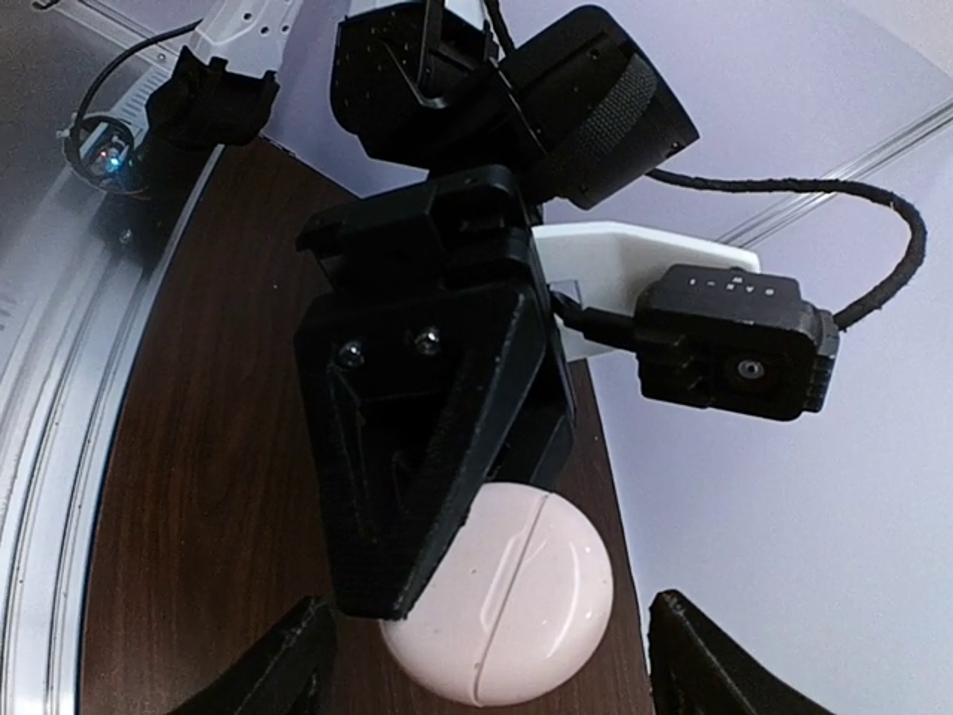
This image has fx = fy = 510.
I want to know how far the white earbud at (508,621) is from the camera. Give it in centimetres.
8.4
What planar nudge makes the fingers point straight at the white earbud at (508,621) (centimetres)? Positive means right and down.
+0.3, -0.8
